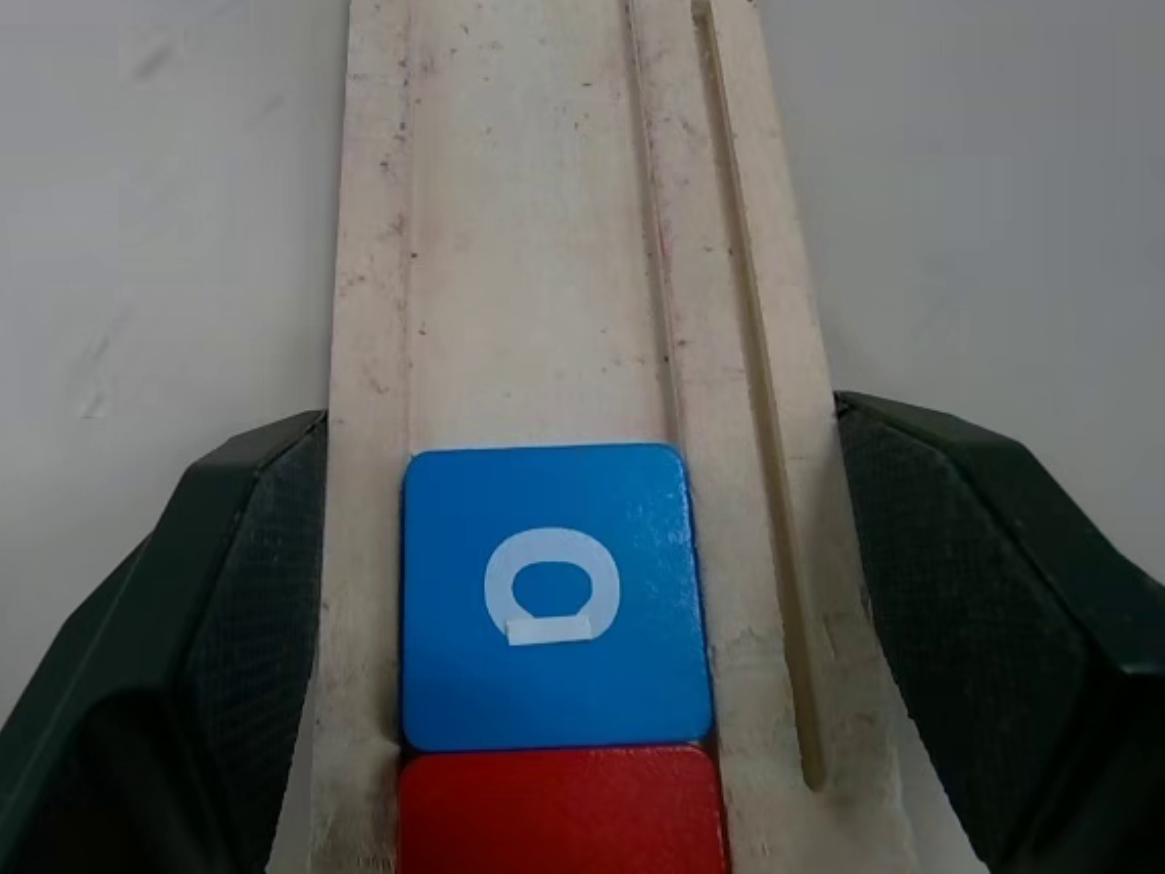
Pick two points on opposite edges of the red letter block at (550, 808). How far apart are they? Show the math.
Real size ≈ 3.1 cm
Edges: (399, 808), (716, 808)
Size in the image = 716 - 399 = 317 px
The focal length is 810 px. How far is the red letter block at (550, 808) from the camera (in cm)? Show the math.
Distance from the camera = focal length × real size / size in the image = 810 × 3.1 / 317 = 7.9 cm
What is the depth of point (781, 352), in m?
0.10
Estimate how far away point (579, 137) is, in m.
0.12
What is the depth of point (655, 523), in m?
0.09
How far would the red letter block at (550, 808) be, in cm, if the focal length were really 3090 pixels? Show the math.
Distance from the camera = focal length × real size / size in the image = 3090 × 3.1 / 317 = 30.2 cm
